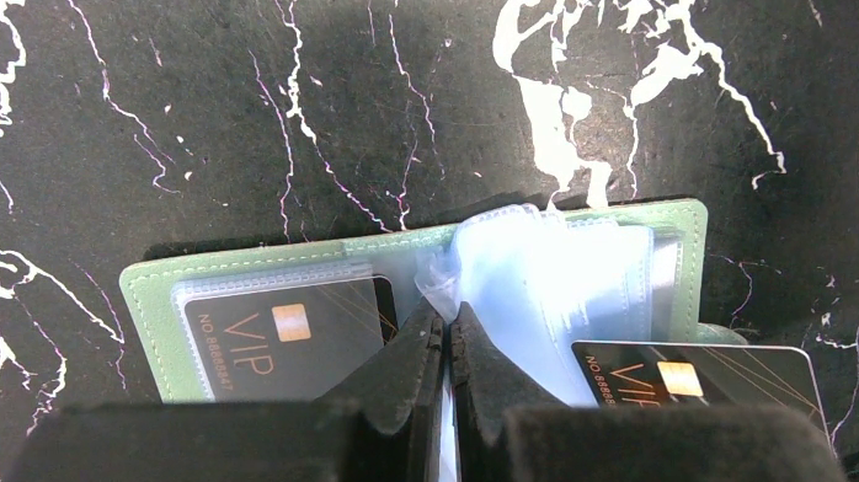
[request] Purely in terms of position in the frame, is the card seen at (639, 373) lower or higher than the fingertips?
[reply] lower
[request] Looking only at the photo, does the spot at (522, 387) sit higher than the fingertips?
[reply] no
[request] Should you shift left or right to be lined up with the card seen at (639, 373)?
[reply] right
